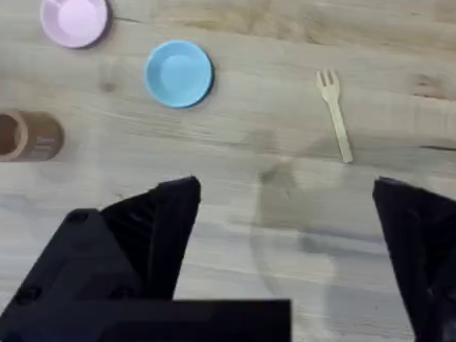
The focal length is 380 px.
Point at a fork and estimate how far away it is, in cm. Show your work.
Pixel: (335, 113)
Edge pixels: (323, 70), (353, 159)
Apparent span = sqrt((353 - 323)**2 + (159 - 70)**2) = 94 px
Real span ~ 11.3 cm
Depth = focal length * real span / apparent span = 380 * 11.3 / 94 = 45.7 cm
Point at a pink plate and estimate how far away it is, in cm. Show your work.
Pixel: (74, 13)
Edge pixels: (41, 9), (109, 20)
Apparent span = sqrt((109 - 41)**2 + (20 - 9)**2) = 69 px
Real span ~ 8.2 cm
Depth = focal length * real span / apparent span = 380 * 8.2 / 69 = 45.2 cm
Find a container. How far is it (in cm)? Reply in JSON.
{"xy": [18, 135], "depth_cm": 43.3}
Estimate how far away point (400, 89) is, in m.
0.46
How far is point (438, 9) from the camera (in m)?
0.46
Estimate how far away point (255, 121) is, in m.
0.46
